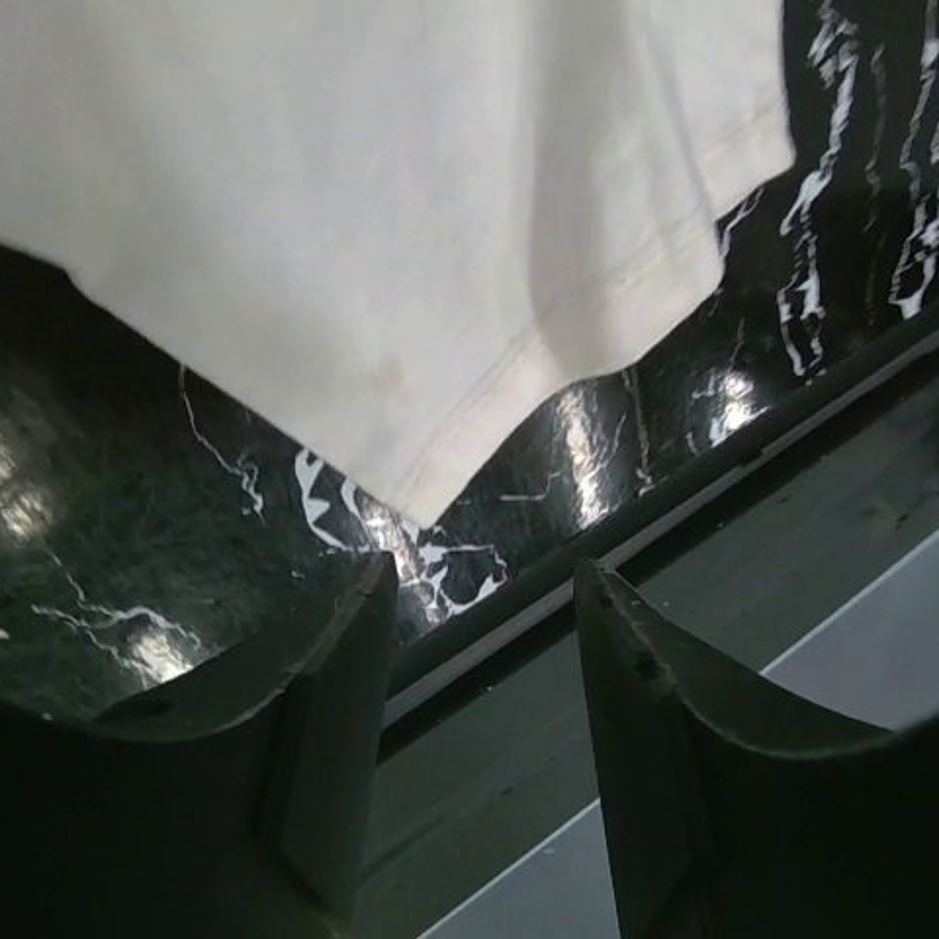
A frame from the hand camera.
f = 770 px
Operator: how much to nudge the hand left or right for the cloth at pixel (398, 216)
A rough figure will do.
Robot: left 0.02m
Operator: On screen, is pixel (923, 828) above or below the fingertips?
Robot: below
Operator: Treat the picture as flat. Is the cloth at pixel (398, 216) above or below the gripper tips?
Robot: above
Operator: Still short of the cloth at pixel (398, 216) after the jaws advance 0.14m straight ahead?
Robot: no
